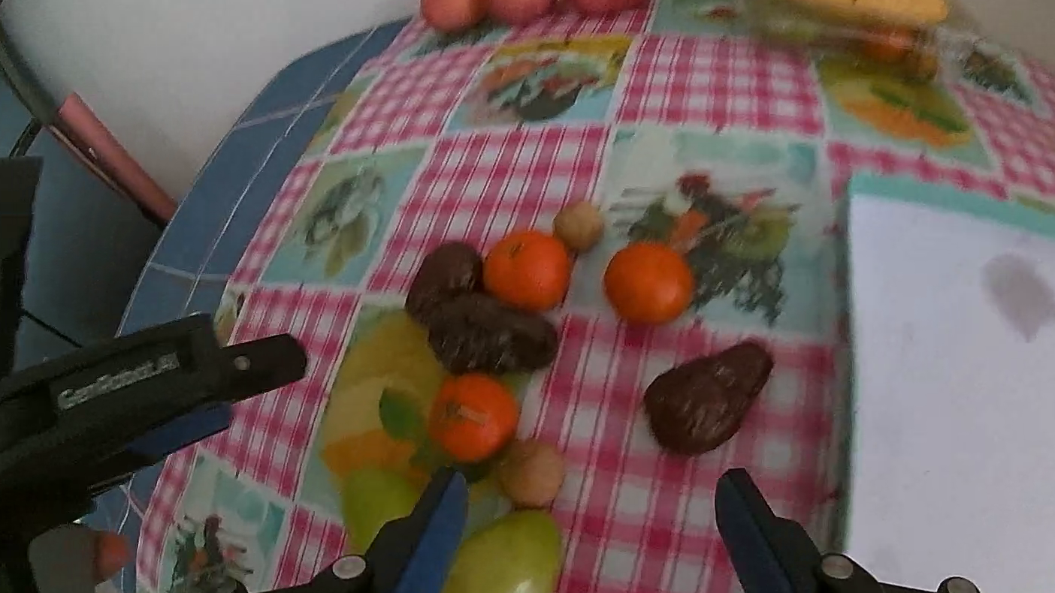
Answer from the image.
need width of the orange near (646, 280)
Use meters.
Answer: Around 0.037 m.
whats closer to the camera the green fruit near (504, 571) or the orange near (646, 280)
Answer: The green fruit.
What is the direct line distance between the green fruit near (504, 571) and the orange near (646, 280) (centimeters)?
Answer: Around 11.9 cm.
